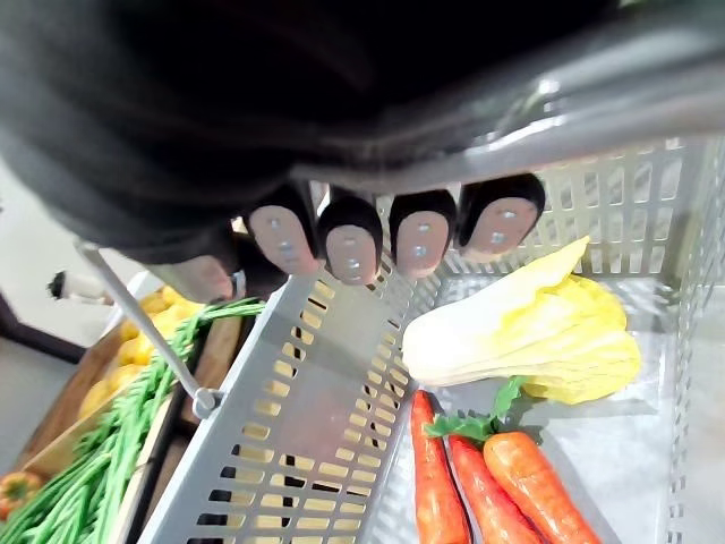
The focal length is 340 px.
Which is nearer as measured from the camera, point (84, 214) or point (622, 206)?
point (84, 214)

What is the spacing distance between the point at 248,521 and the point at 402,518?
4.80 inches

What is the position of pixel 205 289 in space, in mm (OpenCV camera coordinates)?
(-39, 1, 90)

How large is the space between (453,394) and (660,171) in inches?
8.32

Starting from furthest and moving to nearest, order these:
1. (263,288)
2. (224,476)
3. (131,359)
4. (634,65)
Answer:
1. (131,359)
2. (224,476)
3. (263,288)
4. (634,65)

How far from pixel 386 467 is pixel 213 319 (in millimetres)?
448

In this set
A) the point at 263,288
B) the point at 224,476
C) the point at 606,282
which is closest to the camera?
the point at 263,288

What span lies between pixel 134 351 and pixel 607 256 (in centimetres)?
80.1

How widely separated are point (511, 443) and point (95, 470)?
0.437 metres

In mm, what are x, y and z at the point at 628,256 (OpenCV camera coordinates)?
(216, -22, 269)

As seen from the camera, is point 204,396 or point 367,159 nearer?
point 367,159

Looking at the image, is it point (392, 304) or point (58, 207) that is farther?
point (392, 304)

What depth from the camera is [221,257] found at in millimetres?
81

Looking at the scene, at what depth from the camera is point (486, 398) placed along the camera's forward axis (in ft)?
0.932

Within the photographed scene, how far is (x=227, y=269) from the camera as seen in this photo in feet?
0.277

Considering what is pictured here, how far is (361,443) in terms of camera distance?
275 millimetres

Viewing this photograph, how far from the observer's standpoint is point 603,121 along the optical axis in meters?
0.049

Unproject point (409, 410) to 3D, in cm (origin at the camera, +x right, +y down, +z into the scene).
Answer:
(5.0, 11.3, 30.6)

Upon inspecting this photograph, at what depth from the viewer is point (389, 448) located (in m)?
0.282

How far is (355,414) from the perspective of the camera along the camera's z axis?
0.283 meters

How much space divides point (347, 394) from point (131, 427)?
299 millimetres

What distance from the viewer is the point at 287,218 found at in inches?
2.92

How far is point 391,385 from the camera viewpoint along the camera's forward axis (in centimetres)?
31.5
